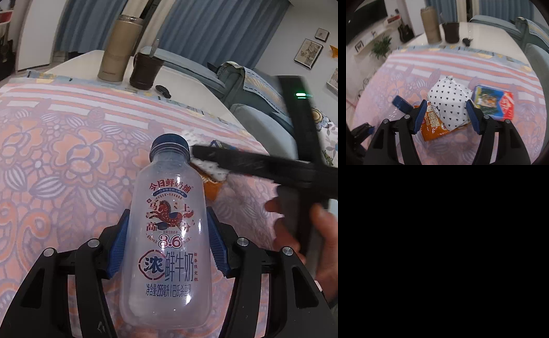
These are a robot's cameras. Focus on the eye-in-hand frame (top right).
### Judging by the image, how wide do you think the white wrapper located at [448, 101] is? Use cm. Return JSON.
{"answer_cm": 7.7}

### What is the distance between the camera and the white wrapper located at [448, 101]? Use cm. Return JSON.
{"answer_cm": 13.1}

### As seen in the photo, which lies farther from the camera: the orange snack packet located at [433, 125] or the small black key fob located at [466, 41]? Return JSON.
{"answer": "small black key fob"}

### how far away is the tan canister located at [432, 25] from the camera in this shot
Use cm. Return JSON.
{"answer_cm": 25.7}

